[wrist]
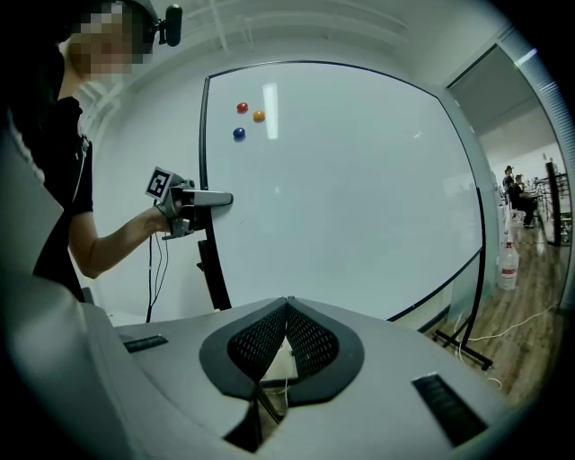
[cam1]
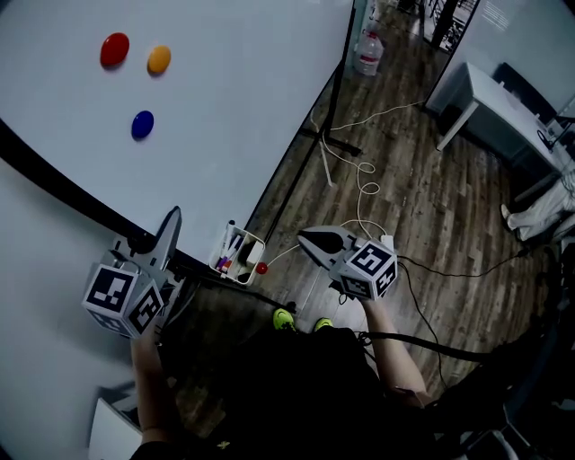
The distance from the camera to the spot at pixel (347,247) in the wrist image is 291 millimeters.
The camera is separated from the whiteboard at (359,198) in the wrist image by 283 millimeters.
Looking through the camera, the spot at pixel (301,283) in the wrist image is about 281 millimeters away.
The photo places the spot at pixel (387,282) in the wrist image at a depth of 298 millimeters.
